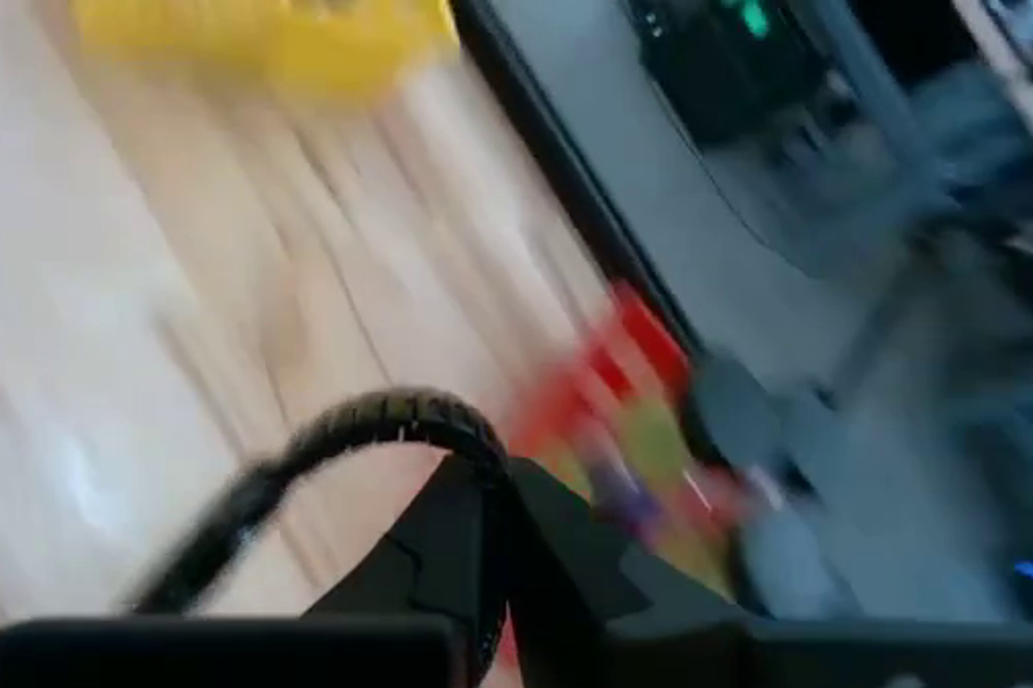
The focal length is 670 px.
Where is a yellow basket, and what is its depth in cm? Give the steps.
Location: (329, 47)
Edges: (123, 48), (450, 48)
Span in pixels = 450 - 123 = 327 px
True span ~ 13.0 cm
Distance from the camera = focal length * true span / span in pixels = 670 * 13.0 / 327 = 26.6 cm
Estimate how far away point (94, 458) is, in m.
0.200
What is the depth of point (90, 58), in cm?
24.7
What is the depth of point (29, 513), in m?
0.185
